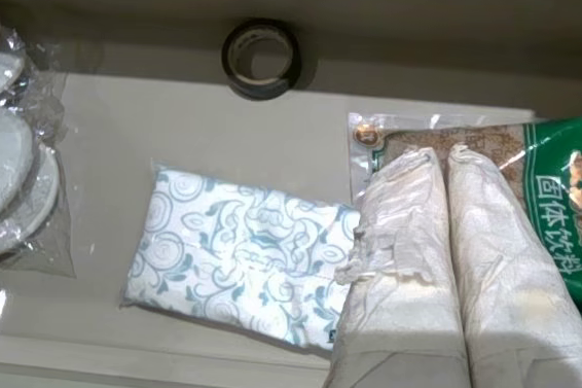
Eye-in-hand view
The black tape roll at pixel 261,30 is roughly 62 mm across.
